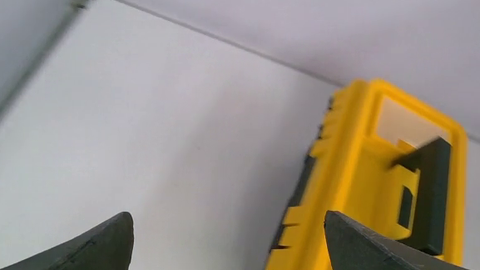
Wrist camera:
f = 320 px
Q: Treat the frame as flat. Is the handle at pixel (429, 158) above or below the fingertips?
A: Above
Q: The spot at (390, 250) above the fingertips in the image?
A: No
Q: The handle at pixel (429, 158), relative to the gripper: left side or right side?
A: Right
